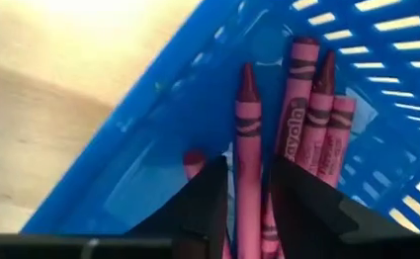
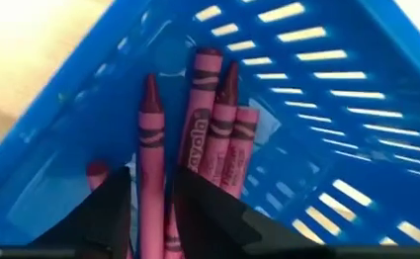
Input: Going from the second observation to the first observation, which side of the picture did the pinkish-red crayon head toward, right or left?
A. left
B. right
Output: B. right
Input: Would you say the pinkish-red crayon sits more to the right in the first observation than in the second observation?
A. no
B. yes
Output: B. yes
